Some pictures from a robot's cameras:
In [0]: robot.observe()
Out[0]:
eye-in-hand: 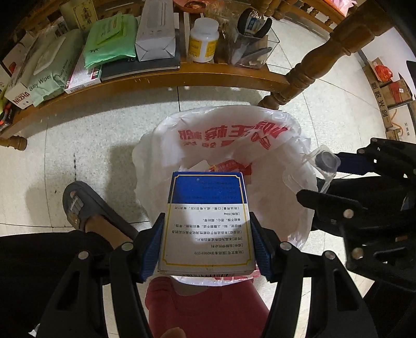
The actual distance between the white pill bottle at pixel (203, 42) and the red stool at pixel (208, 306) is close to 18.4 inches.
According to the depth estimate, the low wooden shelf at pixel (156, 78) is 9.4 inches from the camera.
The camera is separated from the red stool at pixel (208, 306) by 9.0 inches.
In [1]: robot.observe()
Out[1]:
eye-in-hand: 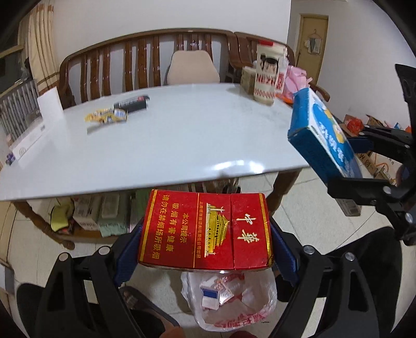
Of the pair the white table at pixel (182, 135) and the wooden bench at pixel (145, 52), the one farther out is the wooden bench.
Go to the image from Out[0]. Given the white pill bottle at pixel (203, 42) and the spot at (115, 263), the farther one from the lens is the white pill bottle at pixel (203, 42).
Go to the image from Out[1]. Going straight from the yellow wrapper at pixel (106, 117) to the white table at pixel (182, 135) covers 7.7 inches.
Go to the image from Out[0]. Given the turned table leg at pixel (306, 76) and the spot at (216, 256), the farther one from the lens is the turned table leg at pixel (306, 76).
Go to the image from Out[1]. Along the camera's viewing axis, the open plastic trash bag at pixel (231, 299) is 17.2 inches out.
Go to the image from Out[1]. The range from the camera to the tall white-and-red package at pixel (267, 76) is 13.7 inches.
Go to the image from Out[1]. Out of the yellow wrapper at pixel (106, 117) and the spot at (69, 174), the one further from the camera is the yellow wrapper at pixel (106, 117).
